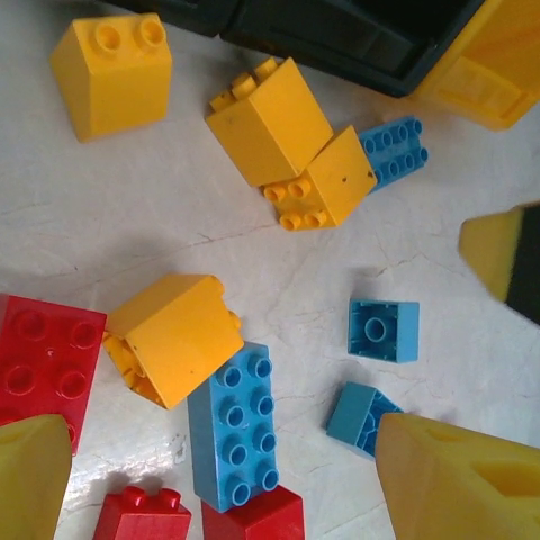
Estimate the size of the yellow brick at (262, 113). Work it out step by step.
Physical size ~ 4.6 cm
Opposite edges: (241, 75), (298, 174)
Apparent size = sqrt((298 - 241)**2 + (174 - 75)**2) = 114 px
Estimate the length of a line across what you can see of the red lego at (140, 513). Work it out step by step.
Physical size ~ 3.4 cm
Opposite edges: (101, 513), (190, 513)
Apparent size = 190 - 101 = 89 px
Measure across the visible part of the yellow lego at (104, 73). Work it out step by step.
Physical size ~ 4.0 cm
Opposite edges: (60, 86), (170, 54)
Apparent size = sqrt((170 - 60)**2 + (86 - 54)**2) = 115 px
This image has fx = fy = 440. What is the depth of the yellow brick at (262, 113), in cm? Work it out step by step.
Depth = focal length * physical size / apparent size = 440 * 4.6 / 114 = 17.8 cm
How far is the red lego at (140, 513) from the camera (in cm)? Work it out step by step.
Depth = focal length * physical size / apparent size = 440 * 3.4 / 89 = 16.8 cm
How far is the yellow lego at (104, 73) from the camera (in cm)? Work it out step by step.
Depth = focal length * physical size / apparent size = 440 * 4.0 / 115 = 15.3 cm
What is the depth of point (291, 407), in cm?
22.6
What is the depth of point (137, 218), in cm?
17.6
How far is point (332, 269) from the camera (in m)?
0.24
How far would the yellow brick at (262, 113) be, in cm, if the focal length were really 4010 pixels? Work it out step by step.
Depth = focal length * physical size / apparent size = 4010 * 4.6 / 114 = 161.8 cm
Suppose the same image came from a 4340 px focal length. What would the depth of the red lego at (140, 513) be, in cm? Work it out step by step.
Depth = focal length * physical size / apparent size = 4340 * 3.4 / 89 = 165.8 cm
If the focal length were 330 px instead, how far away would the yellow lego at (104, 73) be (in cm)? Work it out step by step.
Depth = focal length * physical size / apparent size = 330 * 4.0 / 115 = 11.5 cm
